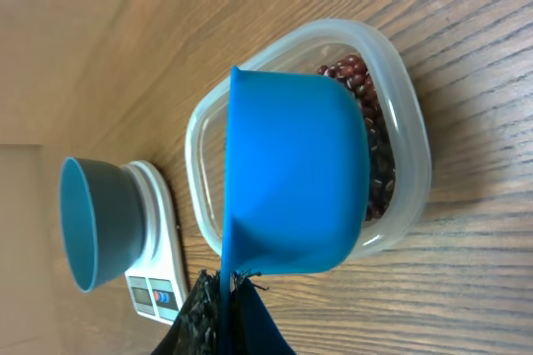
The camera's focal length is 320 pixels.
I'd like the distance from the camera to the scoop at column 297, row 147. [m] Close to 0.100 meters.
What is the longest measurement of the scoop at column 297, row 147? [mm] Around 71 millimeters, longest side.
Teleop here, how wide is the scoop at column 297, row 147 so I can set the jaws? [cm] My estimate is 4.6 centimeters.
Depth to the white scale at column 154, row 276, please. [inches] I'd say 16.5 inches.
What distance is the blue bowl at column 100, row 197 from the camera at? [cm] The depth is 34.4 centimeters.
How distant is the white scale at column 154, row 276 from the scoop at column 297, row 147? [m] approx 0.369 meters
